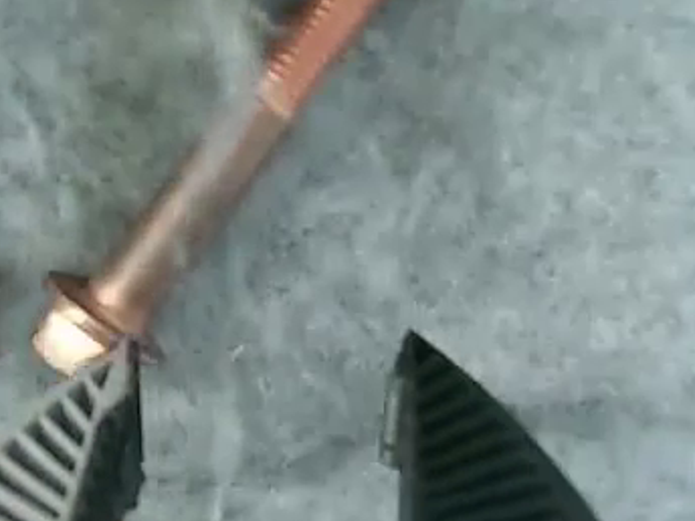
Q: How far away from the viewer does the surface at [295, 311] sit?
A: Estimated at 14.5 centimetres.
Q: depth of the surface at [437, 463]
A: 10.6 centimetres from the camera.
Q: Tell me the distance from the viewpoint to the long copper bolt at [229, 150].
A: Around 13.3 centimetres.
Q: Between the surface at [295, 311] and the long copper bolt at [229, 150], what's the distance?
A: My estimate is 2.9 centimetres.
